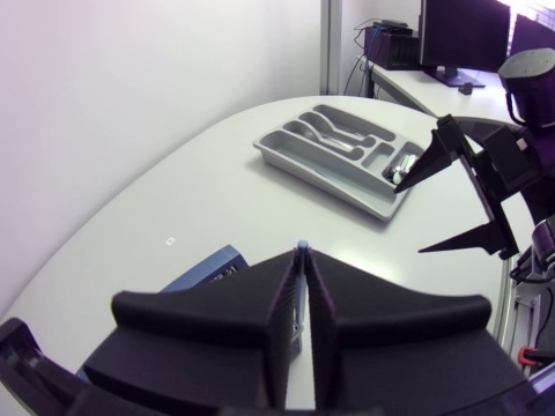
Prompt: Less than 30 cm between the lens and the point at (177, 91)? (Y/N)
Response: N

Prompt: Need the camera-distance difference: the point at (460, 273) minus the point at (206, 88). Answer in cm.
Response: -36.4 cm

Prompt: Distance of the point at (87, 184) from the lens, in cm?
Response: 54.7 cm

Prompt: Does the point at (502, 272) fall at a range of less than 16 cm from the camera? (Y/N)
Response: N

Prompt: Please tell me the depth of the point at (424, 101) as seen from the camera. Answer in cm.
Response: 85.9 cm

